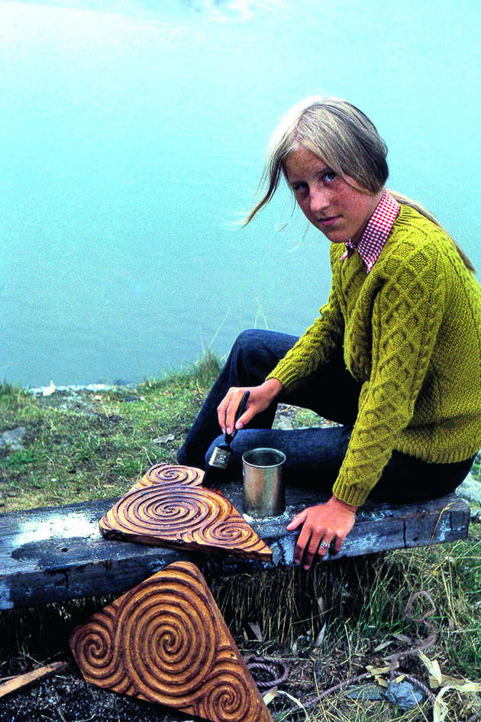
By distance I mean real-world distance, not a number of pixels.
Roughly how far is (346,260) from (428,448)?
2.23 ft

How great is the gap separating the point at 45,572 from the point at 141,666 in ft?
1.35

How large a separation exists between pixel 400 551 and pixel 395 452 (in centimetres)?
75

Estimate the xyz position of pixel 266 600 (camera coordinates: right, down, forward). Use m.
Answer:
(0.09, 0.88, 2.60)

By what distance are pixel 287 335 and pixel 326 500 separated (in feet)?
2.34

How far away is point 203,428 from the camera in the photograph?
2.89m

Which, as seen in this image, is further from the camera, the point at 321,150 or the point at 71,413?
the point at 71,413

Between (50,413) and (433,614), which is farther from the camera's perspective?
(50,413)

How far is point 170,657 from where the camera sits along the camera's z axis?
2.14 metres

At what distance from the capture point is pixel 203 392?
4867 mm

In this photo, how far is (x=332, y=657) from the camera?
2502mm

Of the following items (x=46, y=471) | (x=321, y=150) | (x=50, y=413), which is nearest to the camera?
(x=321, y=150)

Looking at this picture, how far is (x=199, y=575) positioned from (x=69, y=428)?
237 centimetres

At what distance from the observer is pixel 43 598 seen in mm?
2207

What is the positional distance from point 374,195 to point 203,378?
309cm

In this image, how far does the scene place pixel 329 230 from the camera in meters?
2.18

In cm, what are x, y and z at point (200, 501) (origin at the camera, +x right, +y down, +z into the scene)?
(-14, 50, 250)

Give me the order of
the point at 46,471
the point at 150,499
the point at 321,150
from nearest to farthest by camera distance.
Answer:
1. the point at 321,150
2. the point at 150,499
3. the point at 46,471

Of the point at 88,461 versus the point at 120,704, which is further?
the point at 88,461

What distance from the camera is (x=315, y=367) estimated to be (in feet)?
8.89

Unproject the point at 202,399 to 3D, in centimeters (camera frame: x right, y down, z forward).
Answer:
(-25, 26, 473)

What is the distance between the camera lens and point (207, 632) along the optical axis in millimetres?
2148

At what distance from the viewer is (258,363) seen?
2.88 meters
